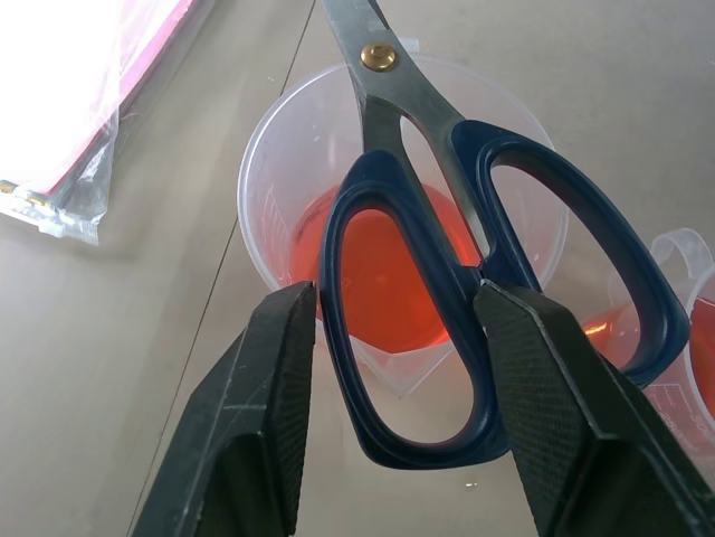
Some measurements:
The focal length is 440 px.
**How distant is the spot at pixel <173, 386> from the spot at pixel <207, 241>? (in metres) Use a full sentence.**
The segment joining the spot at pixel <207, 241> and the spot at pixel <173, 386> has a length of 0.075 m.

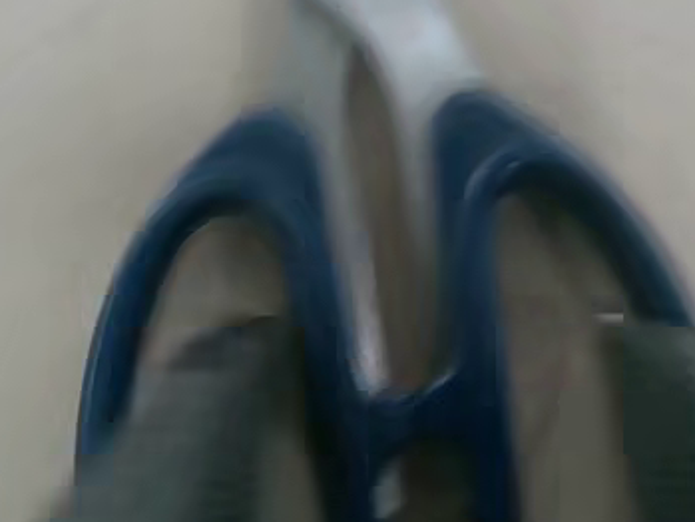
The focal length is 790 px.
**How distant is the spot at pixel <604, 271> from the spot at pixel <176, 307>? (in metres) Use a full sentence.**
The segment joining the spot at pixel <176, 307> and the spot at pixel <604, 271> has a length of 0.059 m.

